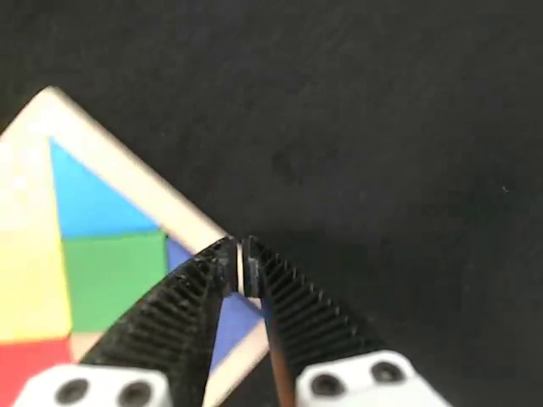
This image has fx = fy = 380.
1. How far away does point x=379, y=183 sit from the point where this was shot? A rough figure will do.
15cm.
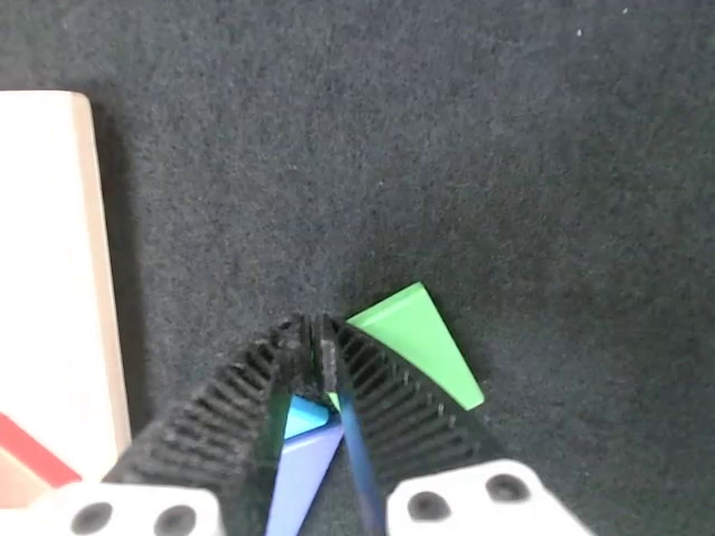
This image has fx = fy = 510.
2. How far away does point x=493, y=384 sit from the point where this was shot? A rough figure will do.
14cm.
